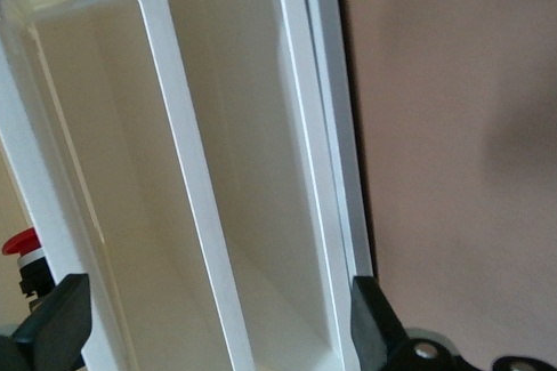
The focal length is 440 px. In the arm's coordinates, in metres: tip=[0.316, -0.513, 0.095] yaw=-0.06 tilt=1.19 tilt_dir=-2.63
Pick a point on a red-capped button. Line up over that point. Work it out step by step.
Red-capped button: at (23, 242)
Where the gripper would land: (431, 210)
Gap right in the image ≈ -0.101 m
Gap up in the image ≈ -0.036 m
Image right, in the arm's axes = (cos(yaw), sin(yaw)) = (cos(-0.06), sin(-0.06)) = (0.998, -0.060)
Image up, in the arm's axes = (-sin(yaw), cos(yaw)) = (0.060, 0.998)
Move = gap right × image right + gap up × image up = -0.101 × (0.998, -0.060) + (-0.036) × (0.060, 0.998) = (-0.103, -0.030) m
Target = tip + move = (0.316, -0.513) + (-0.103, -0.030) = (0.213, -0.543) m
Distance to move = √((-0.103)² + (-0.030)²) = 0.107 m
Already lined up (within 0.02 m)? 0.107 ≥ 0.02, so no
